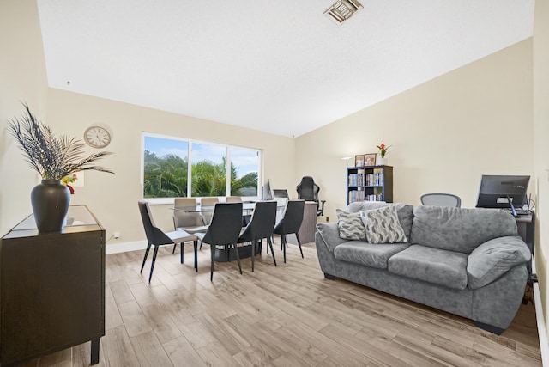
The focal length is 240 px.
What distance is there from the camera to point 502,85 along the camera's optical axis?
3725 mm

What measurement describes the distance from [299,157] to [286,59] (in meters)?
3.51

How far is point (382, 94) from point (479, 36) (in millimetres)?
1603

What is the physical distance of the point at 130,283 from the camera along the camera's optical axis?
8.96 ft

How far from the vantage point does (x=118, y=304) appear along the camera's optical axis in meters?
2.24

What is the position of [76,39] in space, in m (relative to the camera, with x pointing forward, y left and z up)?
(2.58, 2.14, 1.55)

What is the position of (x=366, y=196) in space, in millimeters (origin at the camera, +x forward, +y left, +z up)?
(4980, -1933, -270)

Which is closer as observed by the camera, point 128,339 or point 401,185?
point 128,339

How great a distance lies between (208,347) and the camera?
1.64 meters

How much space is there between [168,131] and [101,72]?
1.44 meters

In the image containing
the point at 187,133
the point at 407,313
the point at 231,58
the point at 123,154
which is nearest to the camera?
the point at 407,313

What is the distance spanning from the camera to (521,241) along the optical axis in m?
1.99

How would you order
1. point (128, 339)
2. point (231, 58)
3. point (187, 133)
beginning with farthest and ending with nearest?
point (187, 133)
point (231, 58)
point (128, 339)

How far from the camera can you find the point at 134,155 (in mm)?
4137

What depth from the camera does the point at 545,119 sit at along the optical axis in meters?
1.79

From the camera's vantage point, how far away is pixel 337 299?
2.34 m

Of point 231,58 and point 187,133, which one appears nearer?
point 231,58

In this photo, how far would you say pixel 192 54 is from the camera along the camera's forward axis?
118 inches

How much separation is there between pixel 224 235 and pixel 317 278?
4.08ft

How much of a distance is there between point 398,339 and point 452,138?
3.82 metres

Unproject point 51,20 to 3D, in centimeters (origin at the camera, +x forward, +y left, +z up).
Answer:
(233, 219, 160)

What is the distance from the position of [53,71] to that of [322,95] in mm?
4068

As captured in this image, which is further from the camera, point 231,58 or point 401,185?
point 401,185
